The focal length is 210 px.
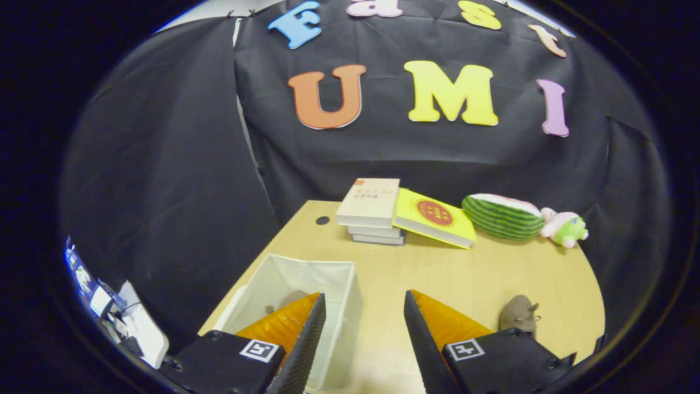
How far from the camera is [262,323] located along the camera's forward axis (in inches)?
3.54

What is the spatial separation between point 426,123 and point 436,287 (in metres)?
0.65

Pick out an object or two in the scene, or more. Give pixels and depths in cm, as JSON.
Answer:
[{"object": "storage box", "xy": [332, 285], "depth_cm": 36.5}, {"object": "yellow book", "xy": [434, 217], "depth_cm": 57.3}, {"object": "watermelon slice", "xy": [504, 217], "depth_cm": 49.9}, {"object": "table", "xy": [460, 279], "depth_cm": 44.4}]

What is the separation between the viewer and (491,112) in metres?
0.60

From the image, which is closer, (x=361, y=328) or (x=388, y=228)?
(x=361, y=328)

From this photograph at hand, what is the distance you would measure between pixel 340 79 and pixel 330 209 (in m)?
0.63

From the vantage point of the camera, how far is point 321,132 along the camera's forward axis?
2.707ft

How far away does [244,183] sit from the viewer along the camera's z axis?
2.900 feet

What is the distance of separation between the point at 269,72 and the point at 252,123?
0.30 metres

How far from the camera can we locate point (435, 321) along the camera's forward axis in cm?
8.9

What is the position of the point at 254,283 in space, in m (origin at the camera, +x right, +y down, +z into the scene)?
(-0.174, 0.171, 0.308)

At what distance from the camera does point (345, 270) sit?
33.5 cm

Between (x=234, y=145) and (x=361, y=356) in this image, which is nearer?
(x=361, y=356)

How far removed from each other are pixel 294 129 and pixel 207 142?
396 millimetres

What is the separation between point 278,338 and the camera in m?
0.08

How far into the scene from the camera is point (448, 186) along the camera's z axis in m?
0.79

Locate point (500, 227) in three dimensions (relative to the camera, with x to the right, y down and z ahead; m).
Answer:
(0.472, 0.102, 0.518)

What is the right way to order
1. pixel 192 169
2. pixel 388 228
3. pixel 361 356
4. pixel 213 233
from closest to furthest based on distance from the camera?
pixel 361 356
pixel 388 228
pixel 192 169
pixel 213 233
